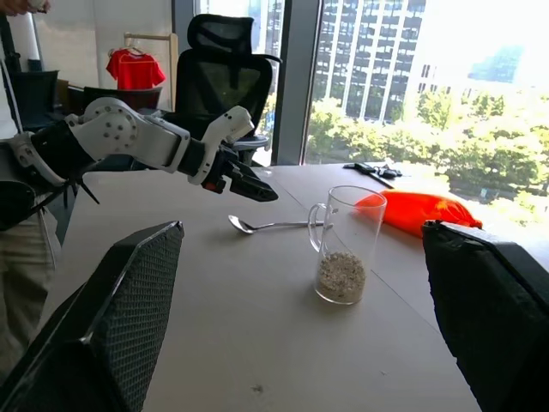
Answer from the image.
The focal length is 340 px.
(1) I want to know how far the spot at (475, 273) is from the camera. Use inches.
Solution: Roughly 2.9 in
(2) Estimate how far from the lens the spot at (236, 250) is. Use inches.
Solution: Roughly 19.6 in
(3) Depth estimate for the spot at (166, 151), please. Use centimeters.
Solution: Roughly 40.9 cm
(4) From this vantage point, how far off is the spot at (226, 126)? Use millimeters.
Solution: Roughly 437 mm
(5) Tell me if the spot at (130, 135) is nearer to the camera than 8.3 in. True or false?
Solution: False
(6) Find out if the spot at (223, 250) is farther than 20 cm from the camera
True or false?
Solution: True
